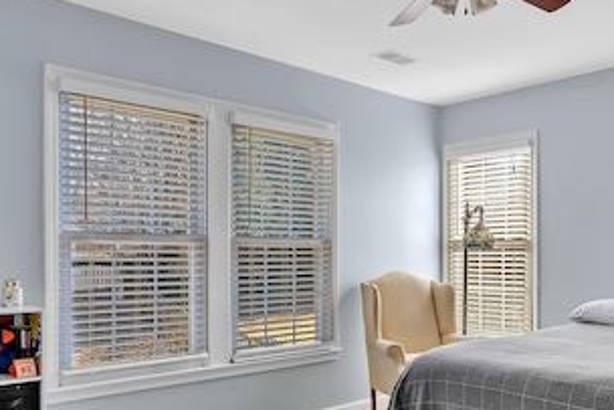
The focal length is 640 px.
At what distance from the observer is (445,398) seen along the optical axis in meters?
2.81

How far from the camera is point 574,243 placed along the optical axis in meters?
4.67

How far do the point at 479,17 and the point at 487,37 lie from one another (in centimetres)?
33

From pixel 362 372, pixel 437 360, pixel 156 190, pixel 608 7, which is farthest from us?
pixel 362 372

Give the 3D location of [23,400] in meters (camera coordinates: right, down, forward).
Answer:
(-1.32, 0.94, 3.25)

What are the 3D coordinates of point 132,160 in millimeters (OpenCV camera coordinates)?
(-993, -245, 4040)

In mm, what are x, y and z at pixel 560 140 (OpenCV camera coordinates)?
(1983, -509, 4827)

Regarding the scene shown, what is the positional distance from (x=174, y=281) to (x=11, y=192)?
1023mm

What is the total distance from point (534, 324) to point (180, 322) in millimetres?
2703

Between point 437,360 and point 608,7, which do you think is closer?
point 437,360

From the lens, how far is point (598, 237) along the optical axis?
4515 millimetres

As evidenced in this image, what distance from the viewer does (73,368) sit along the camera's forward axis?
376cm

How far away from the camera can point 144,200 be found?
4.05m

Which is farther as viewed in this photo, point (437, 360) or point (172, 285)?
point (172, 285)

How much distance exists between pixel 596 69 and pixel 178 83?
2.95 metres

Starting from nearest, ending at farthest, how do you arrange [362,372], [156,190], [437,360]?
[437,360] < [156,190] < [362,372]

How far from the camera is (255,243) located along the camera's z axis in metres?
4.52

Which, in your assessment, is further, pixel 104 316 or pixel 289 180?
pixel 289 180

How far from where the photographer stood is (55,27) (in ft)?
12.6

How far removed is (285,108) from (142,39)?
1067 mm

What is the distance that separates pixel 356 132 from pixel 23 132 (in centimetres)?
238

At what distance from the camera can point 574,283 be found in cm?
464

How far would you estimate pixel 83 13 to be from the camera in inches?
155
